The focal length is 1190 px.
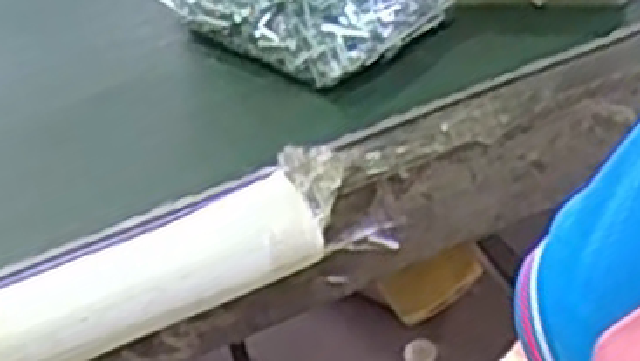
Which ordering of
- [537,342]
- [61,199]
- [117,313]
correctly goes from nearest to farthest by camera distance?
[537,342] < [117,313] < [61,199]

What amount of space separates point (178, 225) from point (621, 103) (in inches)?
14.02

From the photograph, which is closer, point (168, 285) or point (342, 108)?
point (168, 285)

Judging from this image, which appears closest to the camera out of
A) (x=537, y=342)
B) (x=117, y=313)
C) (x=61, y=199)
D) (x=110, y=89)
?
(x=537, y=342)

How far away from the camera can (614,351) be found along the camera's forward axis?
9.70 inches

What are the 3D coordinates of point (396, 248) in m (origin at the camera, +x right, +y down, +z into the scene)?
(0.059, 0.052, 0.915)

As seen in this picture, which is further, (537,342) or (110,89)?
(110,89)

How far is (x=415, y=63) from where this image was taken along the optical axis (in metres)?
1.02

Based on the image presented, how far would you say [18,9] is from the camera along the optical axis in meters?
1.21

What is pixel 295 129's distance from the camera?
0.96m

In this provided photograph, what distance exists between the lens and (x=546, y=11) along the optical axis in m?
1.05

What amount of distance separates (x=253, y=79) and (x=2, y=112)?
0.750 feet

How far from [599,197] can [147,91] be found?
719mm

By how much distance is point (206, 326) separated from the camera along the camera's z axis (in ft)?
2.87

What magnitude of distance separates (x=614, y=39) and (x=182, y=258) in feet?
1.33

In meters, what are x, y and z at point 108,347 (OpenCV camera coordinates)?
(-0.147, 0.117, 0.820)

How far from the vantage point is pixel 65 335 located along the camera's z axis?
79.6 centimetres

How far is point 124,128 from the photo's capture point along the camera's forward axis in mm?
998

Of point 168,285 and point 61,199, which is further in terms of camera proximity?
point 61,199

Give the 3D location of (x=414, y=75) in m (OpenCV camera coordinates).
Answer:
(0.079, -0.088, 1.003)

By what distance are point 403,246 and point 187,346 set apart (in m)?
0.18

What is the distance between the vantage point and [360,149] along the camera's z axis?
89.3 cm

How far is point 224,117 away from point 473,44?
0.738 ft
